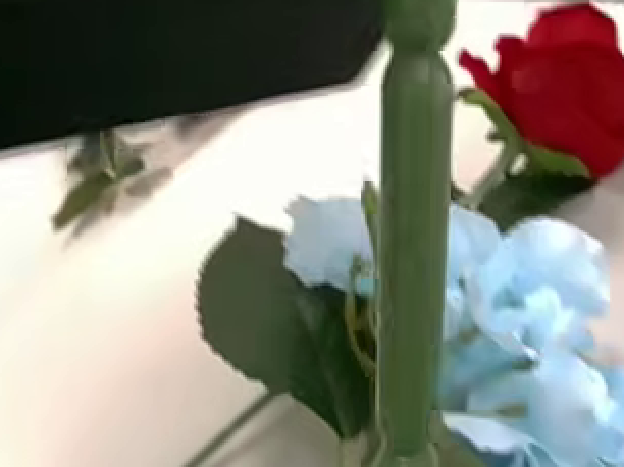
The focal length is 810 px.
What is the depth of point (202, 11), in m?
0.102
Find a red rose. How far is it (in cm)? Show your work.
Position in the image: (572, 78)
Edges: (530, 30), (609, 173)
Apparent span = sqrt((609 - 530)^2 + (173 - 30)^2) = 163 px
True span: about 7.4 cm
Depth = focal length * true span / apparent span = 810 * 7.4 / 163 = 36.8 cm
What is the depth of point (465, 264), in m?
0.269
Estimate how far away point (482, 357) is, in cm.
26.8
